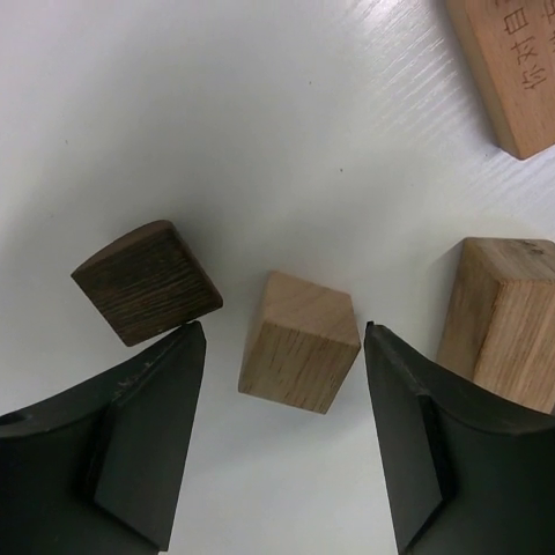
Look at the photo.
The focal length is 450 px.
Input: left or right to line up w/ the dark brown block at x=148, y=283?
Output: Horizontally, the dark brown block at x=148, y=283 is offset from the gripper to the left.
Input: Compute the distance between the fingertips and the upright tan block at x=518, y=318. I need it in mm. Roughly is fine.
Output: Right now, the upright tan block at x=518, y=318 is 71 mm from the gripper tips.
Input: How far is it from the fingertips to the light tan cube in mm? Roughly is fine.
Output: Straight-line range from the fingertips to the light tan cube: 23 mm.
